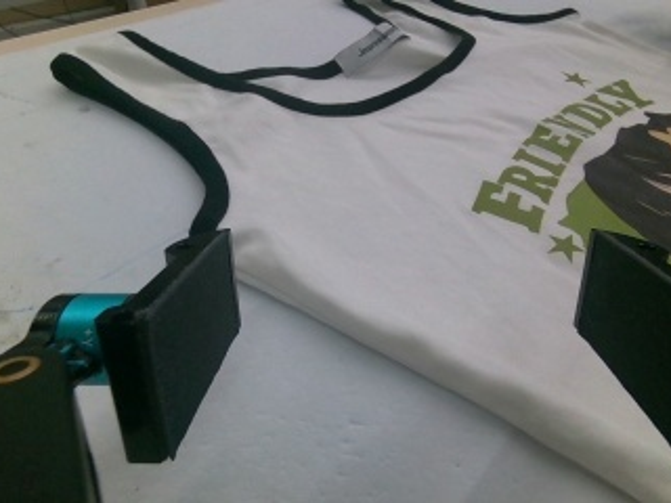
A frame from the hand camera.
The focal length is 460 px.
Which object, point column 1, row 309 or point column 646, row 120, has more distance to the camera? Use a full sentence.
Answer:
Ranking point column 1, row 309 and point column 646, row 120 by depth, the farther comes out as point column 646, row 120.
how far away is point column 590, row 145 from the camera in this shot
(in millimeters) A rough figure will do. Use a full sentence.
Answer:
The distance between the lens and point column 590, row 145 is 224 mm.
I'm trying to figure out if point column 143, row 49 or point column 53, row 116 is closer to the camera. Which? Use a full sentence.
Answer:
Depth-wise, of point column 143, row 49 and point column 53, row 116, the nearer is point column 53, row 116.
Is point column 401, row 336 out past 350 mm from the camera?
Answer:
no
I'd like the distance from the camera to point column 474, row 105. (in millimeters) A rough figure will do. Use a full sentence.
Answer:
Point column 474, row 105 lies at roughly 254 mm from the camera.
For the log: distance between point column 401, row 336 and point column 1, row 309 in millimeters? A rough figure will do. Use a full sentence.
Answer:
distance from point column 401, row 336 to point column 1, row 309 is roughly 127 mm
